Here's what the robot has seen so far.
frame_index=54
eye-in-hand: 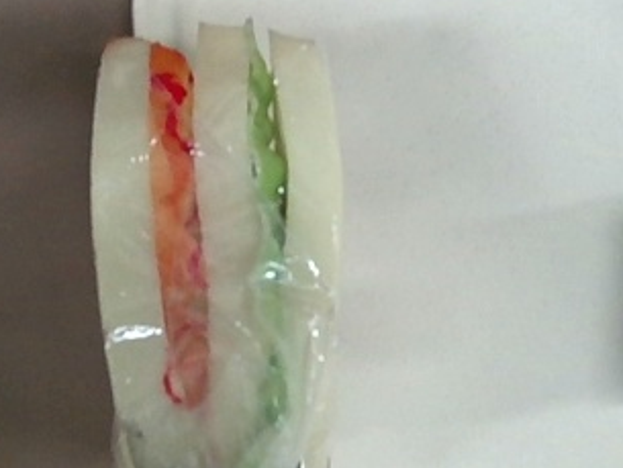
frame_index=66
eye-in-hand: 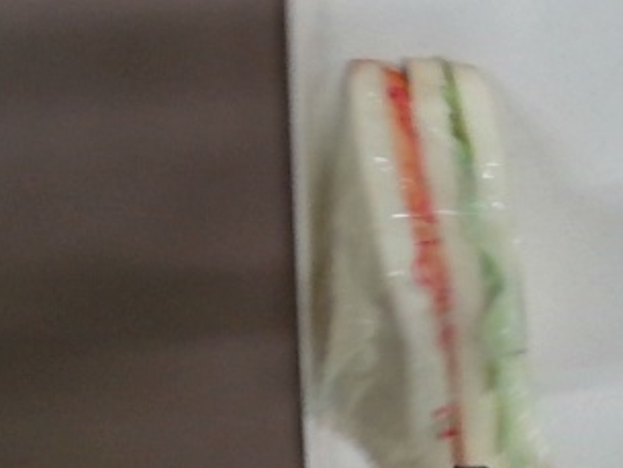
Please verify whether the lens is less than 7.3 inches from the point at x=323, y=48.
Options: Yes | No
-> No
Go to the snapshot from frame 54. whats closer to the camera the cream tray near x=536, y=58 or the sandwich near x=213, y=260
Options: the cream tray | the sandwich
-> the sandwich
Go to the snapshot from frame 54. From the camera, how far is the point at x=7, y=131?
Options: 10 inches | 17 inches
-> 10 inches
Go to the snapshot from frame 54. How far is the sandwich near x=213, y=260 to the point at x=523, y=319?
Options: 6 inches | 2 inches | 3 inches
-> 6 inches
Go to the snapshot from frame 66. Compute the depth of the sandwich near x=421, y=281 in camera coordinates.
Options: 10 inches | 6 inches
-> 10 inches
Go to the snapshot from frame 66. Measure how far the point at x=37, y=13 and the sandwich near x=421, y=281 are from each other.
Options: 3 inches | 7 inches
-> 7 inches
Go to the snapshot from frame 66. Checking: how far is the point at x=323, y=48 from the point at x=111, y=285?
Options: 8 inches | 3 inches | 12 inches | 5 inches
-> 5 inches
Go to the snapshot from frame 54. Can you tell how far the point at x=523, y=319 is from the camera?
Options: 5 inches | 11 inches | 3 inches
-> 11 inches
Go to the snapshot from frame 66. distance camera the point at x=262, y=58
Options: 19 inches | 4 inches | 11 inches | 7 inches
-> 11 inches
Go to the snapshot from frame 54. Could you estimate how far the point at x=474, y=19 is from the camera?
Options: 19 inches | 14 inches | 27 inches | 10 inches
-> 10 inches
